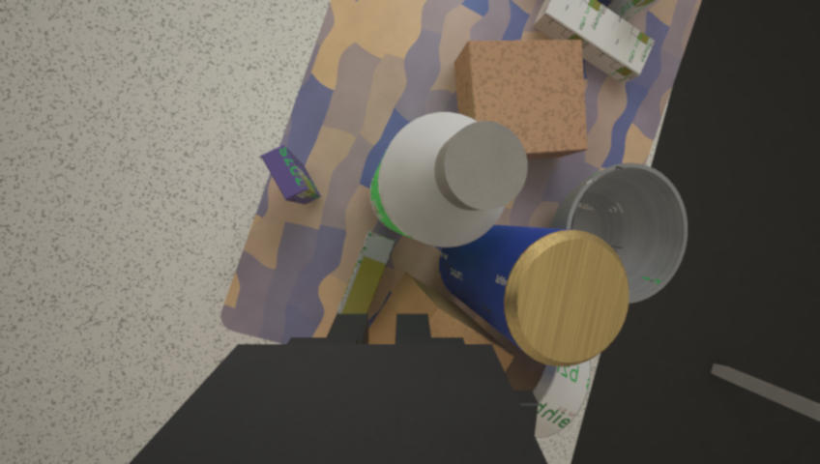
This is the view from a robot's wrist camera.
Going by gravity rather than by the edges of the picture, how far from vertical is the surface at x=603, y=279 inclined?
~90°
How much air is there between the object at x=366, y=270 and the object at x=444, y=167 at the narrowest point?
~0.6 centimetres
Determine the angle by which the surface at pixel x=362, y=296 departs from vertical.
~90°
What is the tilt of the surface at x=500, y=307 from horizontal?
~89°
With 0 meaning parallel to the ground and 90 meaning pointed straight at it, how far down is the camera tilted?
~79°
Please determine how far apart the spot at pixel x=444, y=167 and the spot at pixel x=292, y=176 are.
~10.0 centimetres
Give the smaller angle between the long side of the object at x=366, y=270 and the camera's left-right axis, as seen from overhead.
~68°
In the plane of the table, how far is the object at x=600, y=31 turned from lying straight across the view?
~25°
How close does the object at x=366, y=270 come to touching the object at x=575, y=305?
~4.0 centimetres
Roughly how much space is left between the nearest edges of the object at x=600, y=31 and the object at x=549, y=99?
~1.5 centimetres
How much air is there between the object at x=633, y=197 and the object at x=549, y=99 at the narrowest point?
~2.1 centimetres
